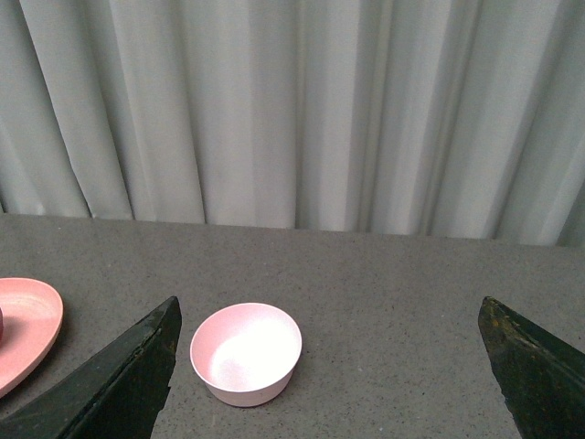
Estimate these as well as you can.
### How much higher or lower than the tool line is the bowl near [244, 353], as seen by the wrist camera? Reply in plain English.
In the wrist camera image, the vertical offset of the bowl from the gripper's pointing line is 293 mm down.

### Report the depth value at the bowl. Reply in plain English.
The bowl has a depth from the camera of 449 mm.

### left or right to line up w/ the bowl? Reply in plain English.
The lateral correction needed for the bowl is to the left.

